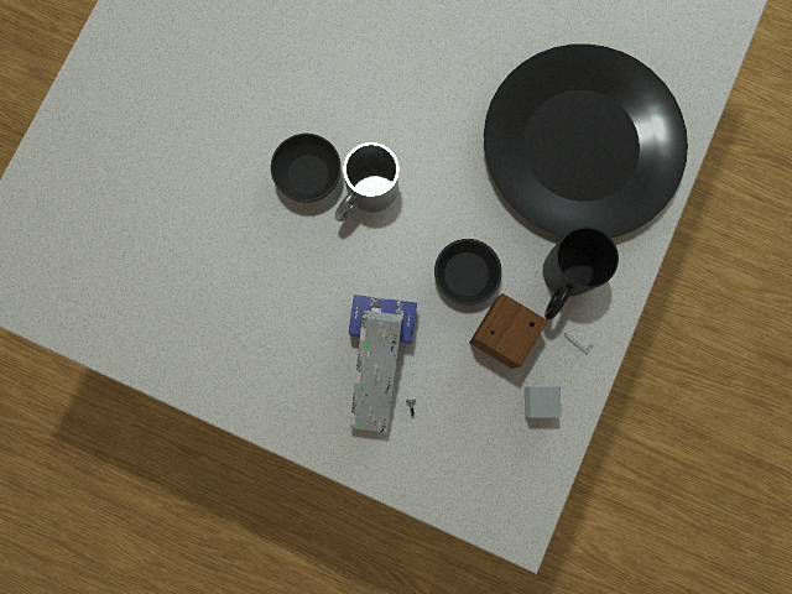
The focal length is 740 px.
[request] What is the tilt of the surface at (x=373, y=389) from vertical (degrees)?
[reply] 67°
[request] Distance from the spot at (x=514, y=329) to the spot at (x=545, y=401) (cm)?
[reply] 9.8 centimetres
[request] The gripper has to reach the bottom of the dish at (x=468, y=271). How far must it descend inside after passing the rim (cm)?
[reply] 1.7 centimetres
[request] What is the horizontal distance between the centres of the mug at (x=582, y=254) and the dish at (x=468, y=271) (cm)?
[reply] 13.2 centimetres
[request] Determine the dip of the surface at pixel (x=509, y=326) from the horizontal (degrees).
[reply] 0°
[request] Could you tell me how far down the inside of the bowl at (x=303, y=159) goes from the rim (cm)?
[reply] 3.1 centimetres
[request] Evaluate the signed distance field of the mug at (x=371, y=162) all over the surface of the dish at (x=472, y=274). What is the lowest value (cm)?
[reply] 9.2 centimetres
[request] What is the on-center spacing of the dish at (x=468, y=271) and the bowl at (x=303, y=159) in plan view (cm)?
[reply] 24.4 centimetres
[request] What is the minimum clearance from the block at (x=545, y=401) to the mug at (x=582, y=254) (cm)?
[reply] 8.1 centimetres
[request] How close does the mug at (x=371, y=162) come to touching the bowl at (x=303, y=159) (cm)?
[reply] 0.7 centimetres
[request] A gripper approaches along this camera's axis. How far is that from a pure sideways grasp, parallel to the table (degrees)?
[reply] 82°
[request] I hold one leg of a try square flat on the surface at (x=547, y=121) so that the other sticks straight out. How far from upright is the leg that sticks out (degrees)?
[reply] 0°
